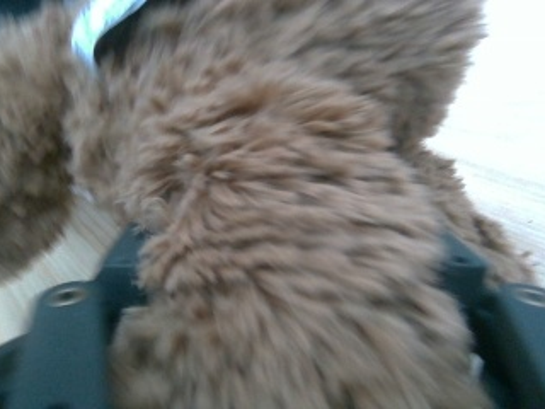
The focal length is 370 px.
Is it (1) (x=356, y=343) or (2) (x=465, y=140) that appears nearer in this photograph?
(1) (x=356, y=343)

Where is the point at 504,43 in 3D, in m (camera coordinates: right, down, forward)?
(0.159, -0.111, 0.267)

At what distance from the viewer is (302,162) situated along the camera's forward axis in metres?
0.07

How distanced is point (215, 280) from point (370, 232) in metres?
0.03

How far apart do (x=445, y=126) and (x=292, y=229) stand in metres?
0.18

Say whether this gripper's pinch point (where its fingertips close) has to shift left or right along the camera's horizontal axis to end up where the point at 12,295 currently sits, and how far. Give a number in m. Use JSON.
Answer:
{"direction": "left", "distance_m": 0.150}

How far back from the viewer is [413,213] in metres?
0.07

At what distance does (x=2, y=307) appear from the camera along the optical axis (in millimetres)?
197

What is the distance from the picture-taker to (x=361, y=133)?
0.255 ft

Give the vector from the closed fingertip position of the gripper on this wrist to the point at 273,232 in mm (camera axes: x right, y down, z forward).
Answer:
(1, -1, -42)

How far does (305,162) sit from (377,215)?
17 millimetres

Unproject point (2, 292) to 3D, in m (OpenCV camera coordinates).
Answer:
(-0.160, 0.052, 0.206)

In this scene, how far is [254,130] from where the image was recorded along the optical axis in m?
0.08

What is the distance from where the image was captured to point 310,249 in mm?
70

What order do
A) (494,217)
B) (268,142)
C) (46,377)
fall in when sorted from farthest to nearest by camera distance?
(494,217) → (268,142) → (46,377)

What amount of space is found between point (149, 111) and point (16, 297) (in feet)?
0.60

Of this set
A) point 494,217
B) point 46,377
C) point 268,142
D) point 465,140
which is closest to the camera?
point 46,377

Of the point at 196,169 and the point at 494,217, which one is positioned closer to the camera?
the point at 196,169

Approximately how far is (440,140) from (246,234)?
0.18m

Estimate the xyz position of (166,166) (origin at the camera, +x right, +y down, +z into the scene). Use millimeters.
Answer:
(-23, -8, 78)

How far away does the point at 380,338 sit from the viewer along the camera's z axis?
0.06 meters

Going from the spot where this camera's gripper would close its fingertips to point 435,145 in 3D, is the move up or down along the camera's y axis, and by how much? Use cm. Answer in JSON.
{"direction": "up", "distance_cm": 3.9}

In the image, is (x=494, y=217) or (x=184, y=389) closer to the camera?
(x=184, y=389)

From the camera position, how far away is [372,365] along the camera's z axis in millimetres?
61

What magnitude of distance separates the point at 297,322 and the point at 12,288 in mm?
215

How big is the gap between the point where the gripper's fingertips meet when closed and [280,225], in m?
0.04

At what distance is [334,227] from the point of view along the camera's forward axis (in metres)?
0.07
